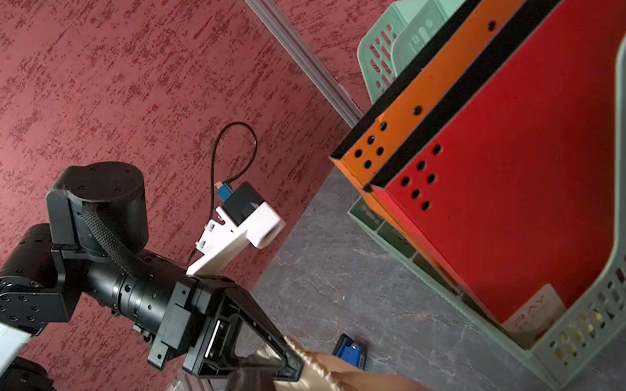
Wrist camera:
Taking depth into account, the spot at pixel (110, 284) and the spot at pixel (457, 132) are 29 cm apart.
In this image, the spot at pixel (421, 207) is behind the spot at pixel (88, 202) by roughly 6 cm.
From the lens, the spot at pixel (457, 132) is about 27 cm away.
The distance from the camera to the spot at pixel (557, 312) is 41 cm.
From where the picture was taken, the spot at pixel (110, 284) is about 26 cm away.
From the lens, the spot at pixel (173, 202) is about 74 cm away.
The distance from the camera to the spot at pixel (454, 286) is 43 cm.
